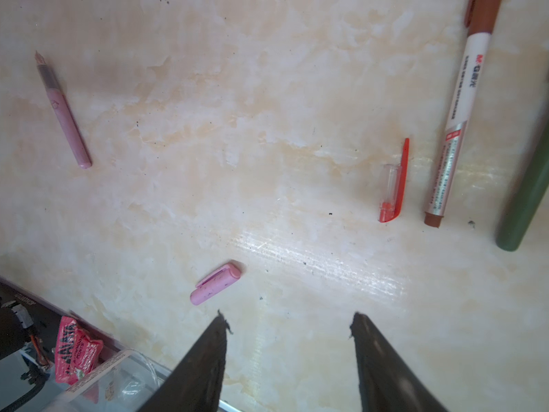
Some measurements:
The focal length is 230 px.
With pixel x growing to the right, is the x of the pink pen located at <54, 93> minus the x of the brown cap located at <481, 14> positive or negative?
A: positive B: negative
B
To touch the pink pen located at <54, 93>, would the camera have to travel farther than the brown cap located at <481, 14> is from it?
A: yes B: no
A
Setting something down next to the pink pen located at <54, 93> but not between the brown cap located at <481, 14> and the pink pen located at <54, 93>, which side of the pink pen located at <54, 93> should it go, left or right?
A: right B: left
B
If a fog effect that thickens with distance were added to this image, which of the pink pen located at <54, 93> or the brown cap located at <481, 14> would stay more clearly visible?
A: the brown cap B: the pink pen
A
